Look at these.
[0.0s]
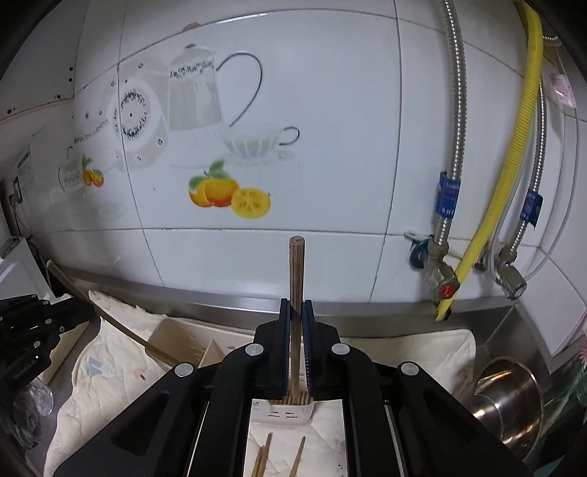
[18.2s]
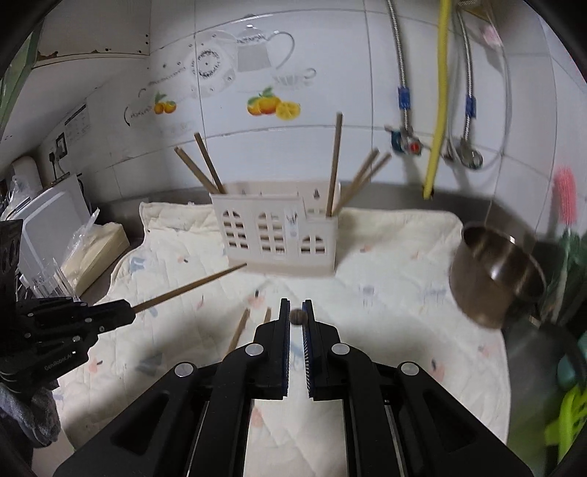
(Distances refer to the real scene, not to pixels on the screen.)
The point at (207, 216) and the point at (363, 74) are 41.8 cm apart.
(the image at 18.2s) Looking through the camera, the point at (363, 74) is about 29.7 cm away.
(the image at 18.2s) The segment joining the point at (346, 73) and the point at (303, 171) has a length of 21.4 cm.
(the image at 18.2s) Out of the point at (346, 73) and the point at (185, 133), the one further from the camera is the point at (185, 133).
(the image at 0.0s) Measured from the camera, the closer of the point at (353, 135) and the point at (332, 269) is the point at (353, 135).
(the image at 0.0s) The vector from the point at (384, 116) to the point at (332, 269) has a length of 18.9 cm.
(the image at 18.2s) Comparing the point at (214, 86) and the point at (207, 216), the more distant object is the point at (207, 216).
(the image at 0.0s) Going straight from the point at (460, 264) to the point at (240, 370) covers 30.8 cm.
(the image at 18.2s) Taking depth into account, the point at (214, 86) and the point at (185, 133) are 11.9 cm apart.
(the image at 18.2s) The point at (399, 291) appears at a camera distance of 32.4 cm.
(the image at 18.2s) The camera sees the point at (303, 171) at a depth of 42.7 cm.
